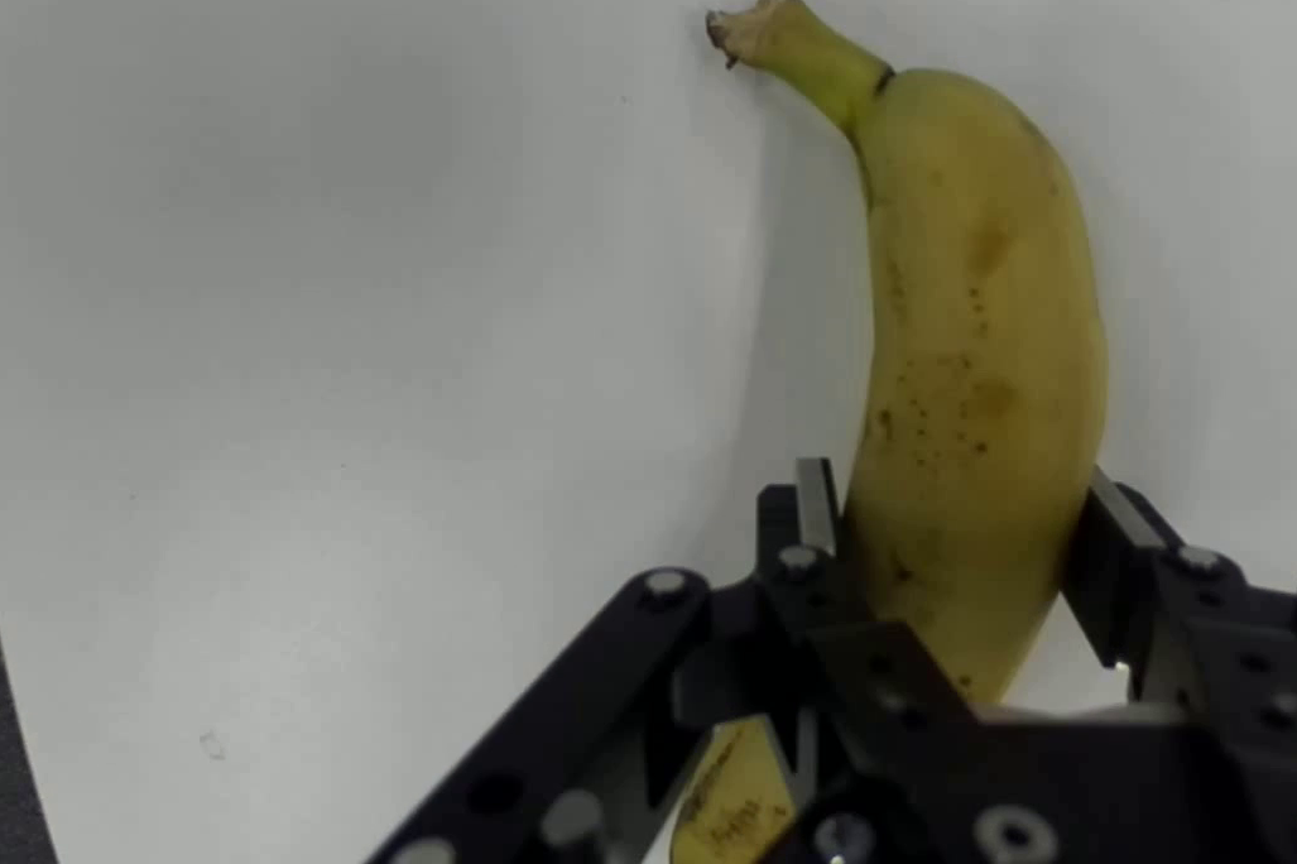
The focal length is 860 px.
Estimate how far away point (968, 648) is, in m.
0.143
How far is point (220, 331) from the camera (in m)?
0.195
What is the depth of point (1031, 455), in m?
0.135
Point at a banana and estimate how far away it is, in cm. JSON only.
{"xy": [984, 401], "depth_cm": 13.4}
